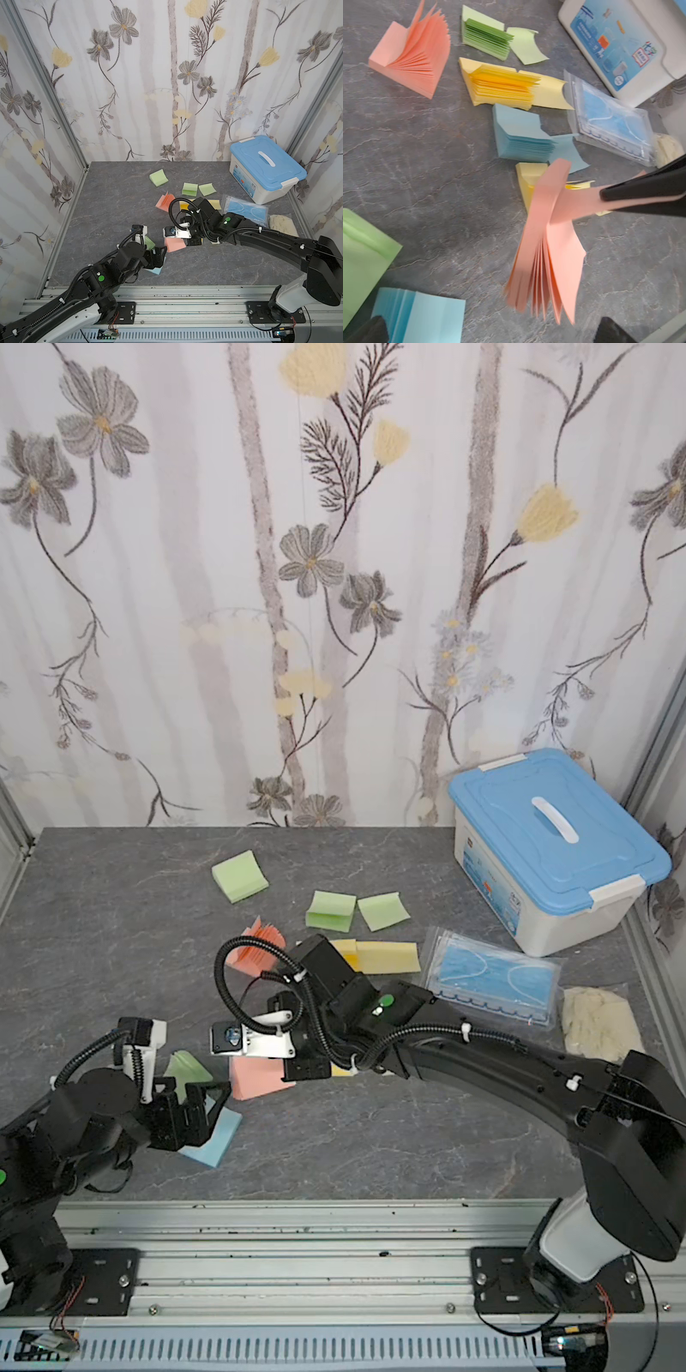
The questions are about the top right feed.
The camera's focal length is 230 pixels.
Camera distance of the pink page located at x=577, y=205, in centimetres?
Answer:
Approximately 12.7cm
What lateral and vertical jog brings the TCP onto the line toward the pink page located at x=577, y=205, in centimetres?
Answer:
5.0cm right, 2.9cm up
